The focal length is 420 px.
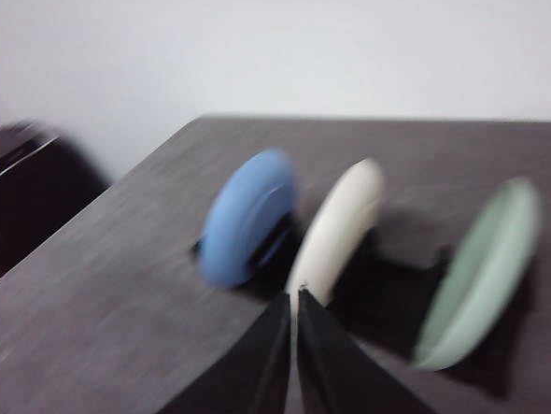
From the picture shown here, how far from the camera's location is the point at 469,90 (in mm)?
713

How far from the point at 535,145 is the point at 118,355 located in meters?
0.689

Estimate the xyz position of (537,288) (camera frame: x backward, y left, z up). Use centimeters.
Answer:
(-46.5, -29.4, -9.1)

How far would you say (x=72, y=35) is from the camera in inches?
48.37

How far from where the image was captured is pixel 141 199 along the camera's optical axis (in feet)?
3.004

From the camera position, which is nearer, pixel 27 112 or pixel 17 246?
pixel 17 246

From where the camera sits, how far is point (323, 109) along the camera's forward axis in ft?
3.018

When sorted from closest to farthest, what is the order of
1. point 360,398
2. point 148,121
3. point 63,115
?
point 360,398
point 148,121
point 63,115

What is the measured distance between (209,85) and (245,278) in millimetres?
658

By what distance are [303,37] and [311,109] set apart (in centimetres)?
16.6

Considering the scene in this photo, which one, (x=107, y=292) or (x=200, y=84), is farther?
(x=200, y=84)

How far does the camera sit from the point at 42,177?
1.680m

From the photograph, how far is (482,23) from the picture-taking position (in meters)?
0.631

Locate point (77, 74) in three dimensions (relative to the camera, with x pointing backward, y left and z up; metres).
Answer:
(-1.360, 0.623, 0.417)

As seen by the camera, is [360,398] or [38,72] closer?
[360,398]

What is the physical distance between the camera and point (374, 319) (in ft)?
1.622

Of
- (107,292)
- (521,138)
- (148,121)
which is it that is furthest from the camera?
(148,121)

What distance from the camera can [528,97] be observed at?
666 mm

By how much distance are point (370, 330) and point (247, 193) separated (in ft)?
0.682

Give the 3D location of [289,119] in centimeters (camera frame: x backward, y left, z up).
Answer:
(-98.1, -3.4, 20.5)

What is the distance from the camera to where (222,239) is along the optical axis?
48.1cm

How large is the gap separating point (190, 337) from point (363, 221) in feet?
0.977

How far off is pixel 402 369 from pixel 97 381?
1.305 feet
